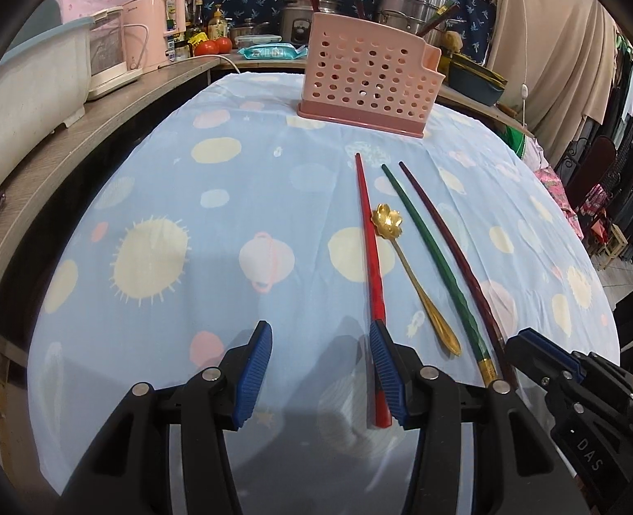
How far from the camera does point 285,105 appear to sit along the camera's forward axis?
1.022 ft

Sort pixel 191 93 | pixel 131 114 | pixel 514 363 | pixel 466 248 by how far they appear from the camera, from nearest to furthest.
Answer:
pixel 514 363, pixel 466 248, pixel 131 114, pixel 191 93

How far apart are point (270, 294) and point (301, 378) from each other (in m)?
0.05

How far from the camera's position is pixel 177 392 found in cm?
7.0

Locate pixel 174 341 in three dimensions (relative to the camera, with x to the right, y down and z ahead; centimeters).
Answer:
(-7.7, 4.5, 11.6)

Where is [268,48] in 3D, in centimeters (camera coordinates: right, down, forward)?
(-13.8, -59.4, 52.8)

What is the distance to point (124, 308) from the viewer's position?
0.12m

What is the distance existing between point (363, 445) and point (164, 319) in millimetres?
125

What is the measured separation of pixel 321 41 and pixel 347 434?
0.36 meters

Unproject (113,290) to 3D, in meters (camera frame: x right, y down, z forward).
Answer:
(-0.134, 0.021, 0.126)

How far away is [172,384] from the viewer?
0.10 metres

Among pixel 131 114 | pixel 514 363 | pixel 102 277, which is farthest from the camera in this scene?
pixel 131 114

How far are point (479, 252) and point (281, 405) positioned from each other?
0.19 metres

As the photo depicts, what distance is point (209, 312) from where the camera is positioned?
0.425 feet

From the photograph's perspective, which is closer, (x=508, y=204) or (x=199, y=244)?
(x=199, y=244)

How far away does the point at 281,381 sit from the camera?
11.3cm

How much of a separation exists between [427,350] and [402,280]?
50mm

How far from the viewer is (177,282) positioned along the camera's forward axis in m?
0.14

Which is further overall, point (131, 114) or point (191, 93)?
point (191, 93)

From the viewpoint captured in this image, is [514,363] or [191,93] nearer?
[514,363]

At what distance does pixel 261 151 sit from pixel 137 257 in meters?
0.15

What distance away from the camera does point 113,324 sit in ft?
0.37

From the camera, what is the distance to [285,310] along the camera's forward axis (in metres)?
0.14
